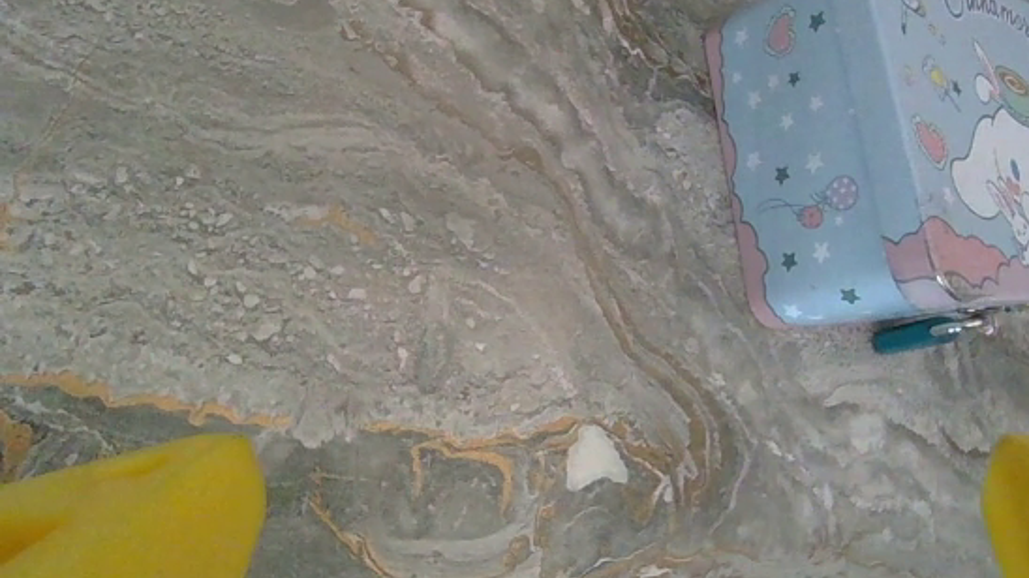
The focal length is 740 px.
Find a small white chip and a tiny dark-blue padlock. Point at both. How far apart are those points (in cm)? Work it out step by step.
Small white chip: pixel (598, 456), depth ≈ 21.2 cm
Tiny dark-blue padlock: pixel (922, 331), depth ≈ 29.2 cm
Offset across the image ≈ 13.0 cm
Depth offset = 29.2 - 21.2 = 8.0 cm
Straight-line distance = sqrt(offset across the image^2 + depth offset^2) = sqrt(13.0^2 + 8.0^2) = 15.3 cm
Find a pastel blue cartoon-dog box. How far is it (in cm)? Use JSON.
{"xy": [922, 132], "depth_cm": 22.7}
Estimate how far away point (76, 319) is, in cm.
14.7
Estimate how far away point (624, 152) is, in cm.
25.2
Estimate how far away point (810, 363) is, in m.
0.280
